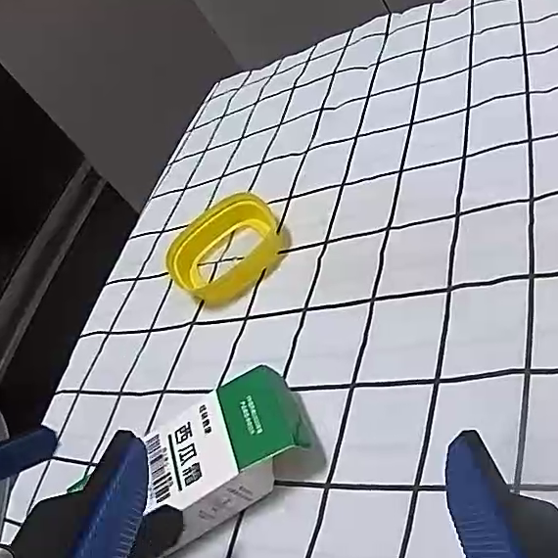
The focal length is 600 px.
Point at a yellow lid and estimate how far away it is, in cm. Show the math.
Position in the image: (241, 210)
Opposite edges: (182, 288), (271, 212)
Size in pixels = sqrt((271 - 182)**2 + (288 - 212)**2) = 117 px
Physical size ~ 7.2 cm
Distance = focal length * physical size / size in pixels = 600 * 7.2 / 117 = 36.9 cm
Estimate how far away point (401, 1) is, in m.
1.032
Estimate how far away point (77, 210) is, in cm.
81.3
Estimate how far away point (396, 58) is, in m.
0.427
